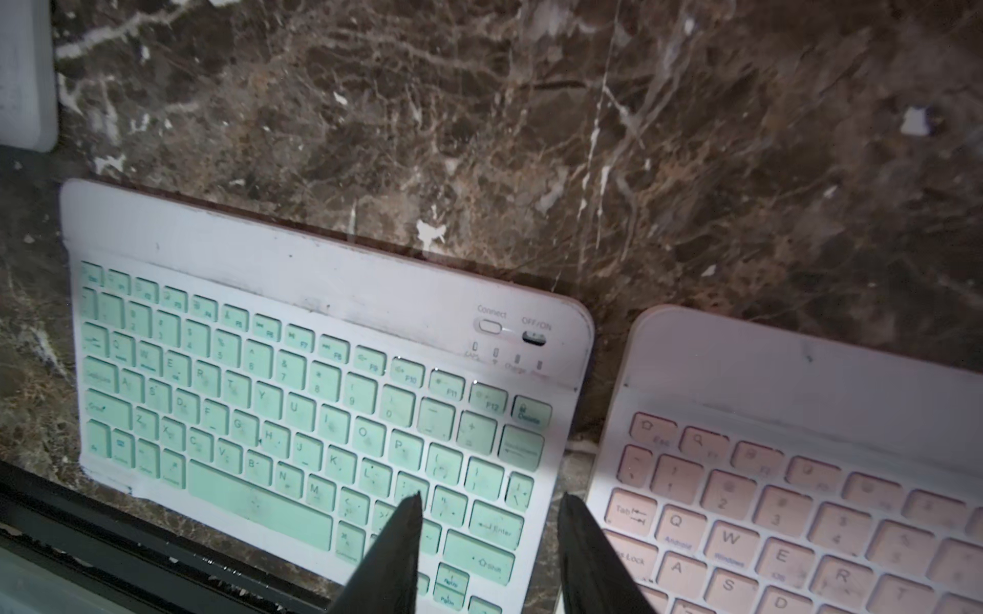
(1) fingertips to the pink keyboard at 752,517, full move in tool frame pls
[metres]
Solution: 0.090 metres right, then 0.022 metres down, then 0.015 metres forward
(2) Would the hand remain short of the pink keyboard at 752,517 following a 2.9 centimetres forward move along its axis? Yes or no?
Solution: No
